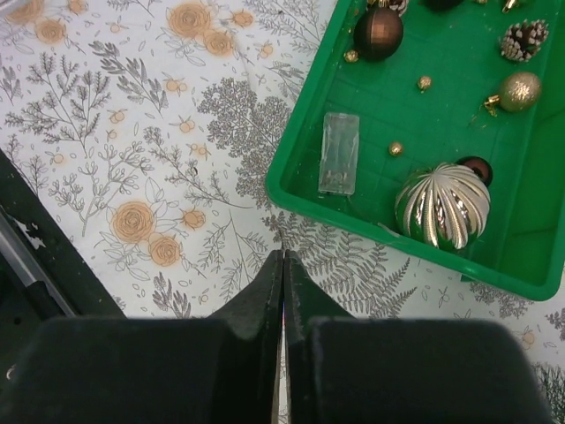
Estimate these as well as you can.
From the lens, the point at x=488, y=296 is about 33 cm away.
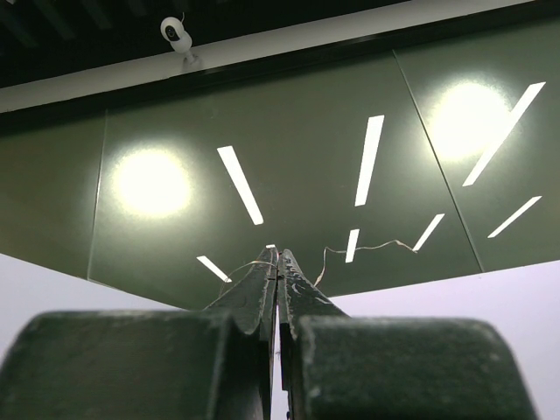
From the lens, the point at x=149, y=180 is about 118 cm away.
